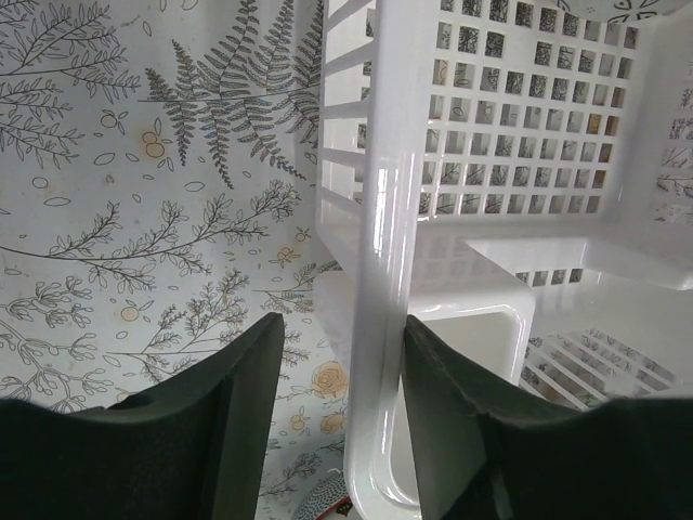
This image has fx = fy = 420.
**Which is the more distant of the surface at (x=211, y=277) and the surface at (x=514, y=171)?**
the surface at (x=514, y=171)

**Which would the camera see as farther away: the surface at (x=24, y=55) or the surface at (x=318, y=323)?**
the surface at (x=318, y=323)

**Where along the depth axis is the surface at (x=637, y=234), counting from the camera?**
32.1 cm

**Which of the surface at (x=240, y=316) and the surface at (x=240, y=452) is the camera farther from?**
the surface at (x=240, y=316)

